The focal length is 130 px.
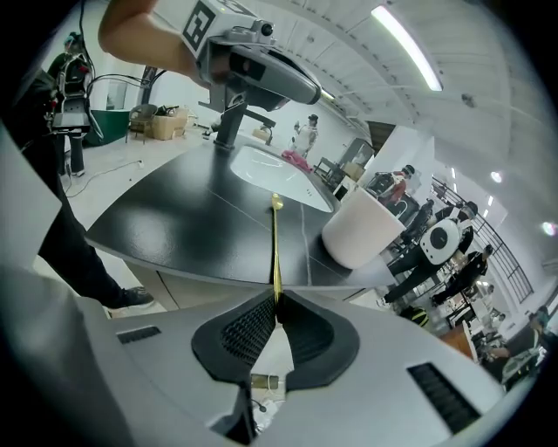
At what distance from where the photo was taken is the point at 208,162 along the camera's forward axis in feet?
0.704

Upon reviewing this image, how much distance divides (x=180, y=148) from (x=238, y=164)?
251.7cm

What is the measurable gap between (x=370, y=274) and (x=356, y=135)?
17.138ft

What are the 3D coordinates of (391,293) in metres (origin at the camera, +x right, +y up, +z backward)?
(1.477, -0.915, -1.312)

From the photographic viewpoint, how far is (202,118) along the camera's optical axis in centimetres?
318.6

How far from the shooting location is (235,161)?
0.955 ft

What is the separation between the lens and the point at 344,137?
3.678 m

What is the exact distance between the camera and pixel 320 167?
3590 mm

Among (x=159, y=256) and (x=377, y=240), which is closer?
(x=159, y=256)

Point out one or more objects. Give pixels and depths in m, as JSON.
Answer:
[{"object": "cup", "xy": [362, 229], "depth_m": 0.138}, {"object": "spoon", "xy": [275, 249], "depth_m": 0.139}]

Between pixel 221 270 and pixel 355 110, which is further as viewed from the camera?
pixel 355 110

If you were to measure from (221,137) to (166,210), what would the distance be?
31.4cm

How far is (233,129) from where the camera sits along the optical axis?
0.305m

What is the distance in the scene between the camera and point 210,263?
0.096 metres

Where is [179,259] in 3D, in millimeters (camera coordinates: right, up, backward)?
(-76, -27, -84)

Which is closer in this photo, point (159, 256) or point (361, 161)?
point (159, 256)

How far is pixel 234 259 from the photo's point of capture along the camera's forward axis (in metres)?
0.109

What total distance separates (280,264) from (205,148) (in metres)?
0.306
